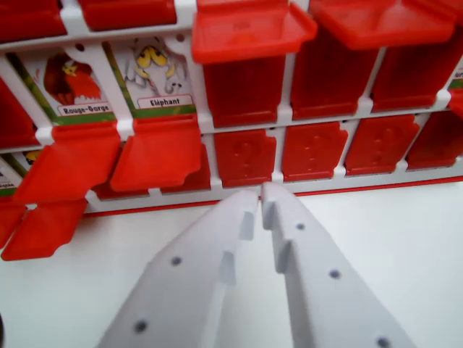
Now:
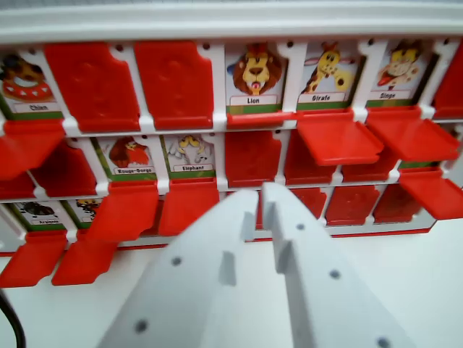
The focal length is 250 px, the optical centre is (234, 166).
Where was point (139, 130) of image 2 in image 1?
[65, 31]
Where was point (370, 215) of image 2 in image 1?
[402, 159]
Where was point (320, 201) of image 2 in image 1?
[339, 143]
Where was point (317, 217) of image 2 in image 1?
[333, 166]
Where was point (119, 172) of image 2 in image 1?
[65, 112]
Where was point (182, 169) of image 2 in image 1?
[150, 104]
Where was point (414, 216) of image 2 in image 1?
[458, 158]
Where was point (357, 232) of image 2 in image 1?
[383, 183]
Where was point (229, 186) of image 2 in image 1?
[216, 125]
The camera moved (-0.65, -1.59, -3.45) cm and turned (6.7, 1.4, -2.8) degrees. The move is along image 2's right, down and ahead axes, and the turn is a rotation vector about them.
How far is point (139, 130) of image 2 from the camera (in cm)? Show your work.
In image 1: (65, 31)
Lens distortion: small
Without the rotation = (65, 31) rotated by (-6.7, -1.4, 2.8) degrees = (72, 57)
Shift in y = 57 - 130 = -73 px
Pixels from centre = 57 - 166 = -109 px
Depth = (focal length * move down - pixels from centre * move ahead) / shift = (250 * (-1.59) - (-109) * (-3.45)) / (-73) = (-397.5 - 376.05) / (-73) = -773.55 / (-73) = 10.6 cm
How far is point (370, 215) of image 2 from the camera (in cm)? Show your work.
In image 1: (402, 159)
Lens distortion: small
Without the rotation = (402, 159) rotated by (-6.7, -1.4, 2.8) degrees = (394, 196)
Shift in x = 394 - 370 = 24 px
Pixels from centre = 394 - 234 = 160 px
Depth = (focal length * move right - pixels from centre * move ahead) / shift = (250 * (-0.65) - 160 * (-3.45)) / 24 = (-162.5 - (-552)) / 24 = 389.5 / 24 = 16.2 cm
